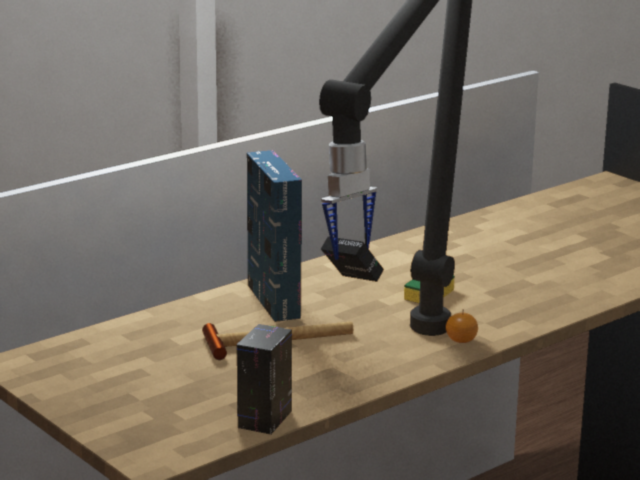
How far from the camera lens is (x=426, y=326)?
9.541ft

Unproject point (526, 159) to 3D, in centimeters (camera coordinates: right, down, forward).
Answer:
(54.7, -21.3, 404.5)

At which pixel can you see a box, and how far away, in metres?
[274,234], 2.903 metres

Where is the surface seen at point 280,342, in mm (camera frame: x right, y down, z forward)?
(-65, 169, 2523)

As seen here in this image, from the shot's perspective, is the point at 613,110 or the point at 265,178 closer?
the point at 265,178

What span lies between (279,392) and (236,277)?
3.198 ft

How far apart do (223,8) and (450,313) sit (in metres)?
3.147

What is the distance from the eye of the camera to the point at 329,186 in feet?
8.313

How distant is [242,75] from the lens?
234.23 inches

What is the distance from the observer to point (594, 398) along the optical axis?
405.8cm

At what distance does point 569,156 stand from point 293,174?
350.9 cm

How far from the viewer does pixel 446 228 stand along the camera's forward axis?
287.0 cm

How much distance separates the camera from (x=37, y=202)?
10.166 ft

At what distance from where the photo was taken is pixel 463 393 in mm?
4158

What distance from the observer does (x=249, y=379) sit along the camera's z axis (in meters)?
2.523

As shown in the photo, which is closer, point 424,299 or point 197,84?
point 424,299

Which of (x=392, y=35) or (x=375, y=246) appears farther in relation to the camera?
(x=375, y=246)

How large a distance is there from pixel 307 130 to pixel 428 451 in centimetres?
107.9
